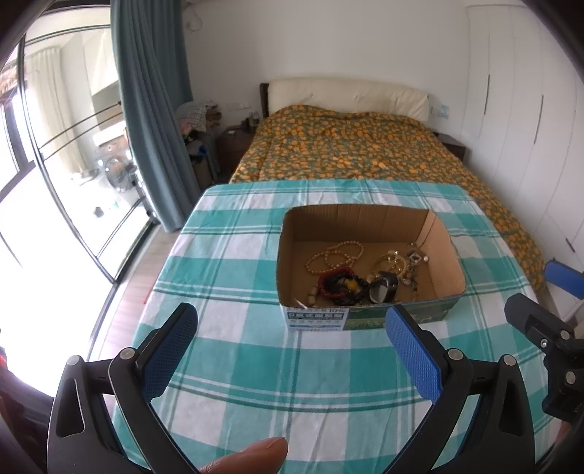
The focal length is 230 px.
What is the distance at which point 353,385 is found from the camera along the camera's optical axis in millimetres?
241

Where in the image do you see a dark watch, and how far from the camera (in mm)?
[381,288], 299 mm

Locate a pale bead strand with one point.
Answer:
(334, 257)

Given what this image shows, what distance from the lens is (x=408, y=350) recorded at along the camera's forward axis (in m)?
0.078

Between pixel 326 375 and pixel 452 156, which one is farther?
pixel 452 156

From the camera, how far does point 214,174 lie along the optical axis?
199.2 cm

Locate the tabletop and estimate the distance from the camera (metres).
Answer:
[226, 350], 0.288 metres

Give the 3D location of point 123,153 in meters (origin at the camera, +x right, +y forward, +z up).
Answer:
(-1.527, 1.539, 0.812)

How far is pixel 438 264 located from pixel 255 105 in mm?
2123

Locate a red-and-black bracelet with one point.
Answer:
(337, 282)

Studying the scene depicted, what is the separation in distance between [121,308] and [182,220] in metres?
0.796

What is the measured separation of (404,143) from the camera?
1467 millimetres

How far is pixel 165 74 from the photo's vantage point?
131.4cm

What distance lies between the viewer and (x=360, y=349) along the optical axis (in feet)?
0.910

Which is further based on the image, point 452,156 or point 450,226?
point 452,156

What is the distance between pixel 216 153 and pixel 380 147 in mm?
1475

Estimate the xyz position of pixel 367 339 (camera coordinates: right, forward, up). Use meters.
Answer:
(0.110, 0.287, -0.138)

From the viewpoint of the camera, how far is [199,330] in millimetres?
311

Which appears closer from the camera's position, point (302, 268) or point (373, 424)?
point (373, 424)

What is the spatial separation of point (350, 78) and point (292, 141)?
0.928m

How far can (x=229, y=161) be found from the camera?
2053 mm
